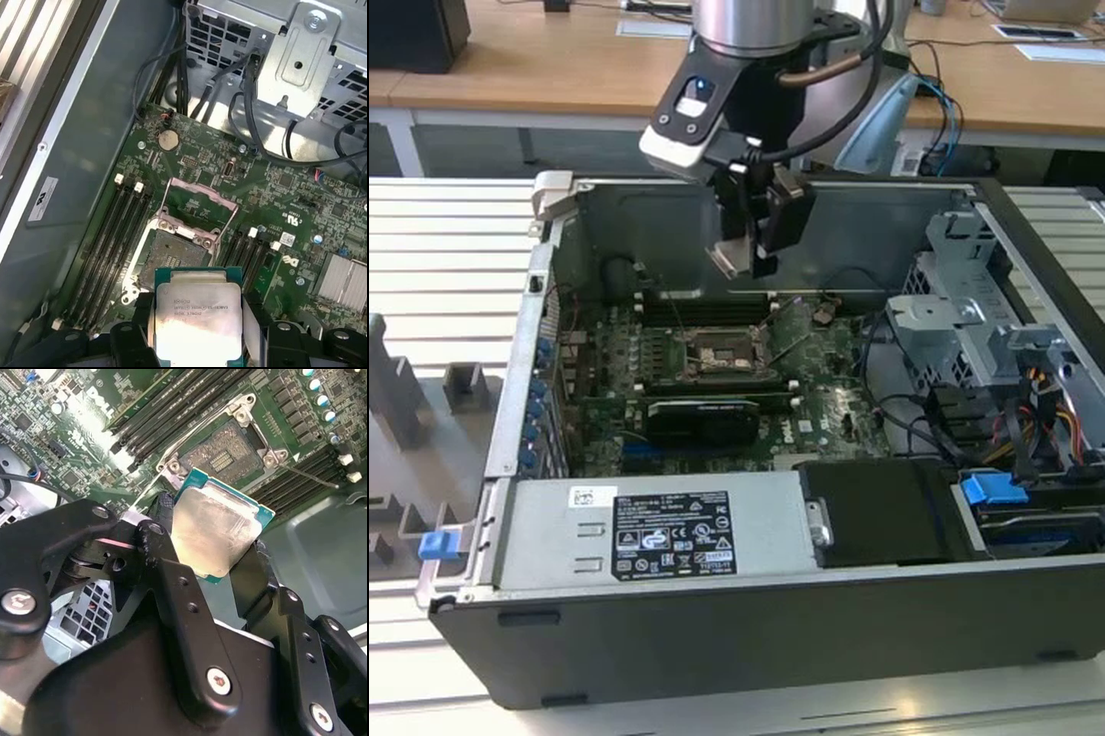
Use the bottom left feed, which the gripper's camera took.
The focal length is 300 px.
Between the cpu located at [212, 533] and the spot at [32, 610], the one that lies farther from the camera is the cpu located at [212, 533].
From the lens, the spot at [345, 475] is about 10 inches away.
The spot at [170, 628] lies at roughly 3 inches from the camera.
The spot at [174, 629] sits 3 inches from the camera.
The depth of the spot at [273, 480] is 11 inches.
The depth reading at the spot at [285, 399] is 9 inches.
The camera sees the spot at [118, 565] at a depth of 4 inches.
